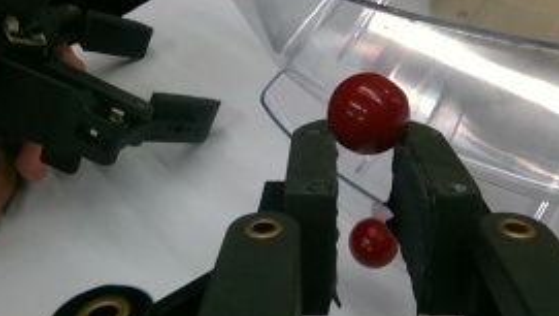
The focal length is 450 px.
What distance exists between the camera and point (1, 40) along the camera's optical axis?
192mm

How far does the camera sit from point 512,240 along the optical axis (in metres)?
0.066

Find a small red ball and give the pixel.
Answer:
[366, 110]

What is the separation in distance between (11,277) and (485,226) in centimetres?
22.6

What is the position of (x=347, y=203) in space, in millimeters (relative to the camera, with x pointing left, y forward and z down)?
(-32, 208, 21)

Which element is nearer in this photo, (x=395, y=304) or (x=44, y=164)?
(x=395, y=304)

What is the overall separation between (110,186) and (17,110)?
6.6 centimetres

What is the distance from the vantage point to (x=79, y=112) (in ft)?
0.615

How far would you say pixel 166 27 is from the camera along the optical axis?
0.322 m

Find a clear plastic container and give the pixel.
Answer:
(529, 15)

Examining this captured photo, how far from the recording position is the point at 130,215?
0.230 m

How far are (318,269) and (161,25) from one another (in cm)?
28.7

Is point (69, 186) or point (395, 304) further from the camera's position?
point (69, 186)

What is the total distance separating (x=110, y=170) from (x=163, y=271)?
0.241 feet

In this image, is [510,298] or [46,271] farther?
[46,271]

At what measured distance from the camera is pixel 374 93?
96 millimetres

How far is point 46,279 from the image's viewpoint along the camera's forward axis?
221 millimetres

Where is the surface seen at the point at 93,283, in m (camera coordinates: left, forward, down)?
(0.082, 0.213, 0.056)

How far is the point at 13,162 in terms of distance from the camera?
25.1 cm
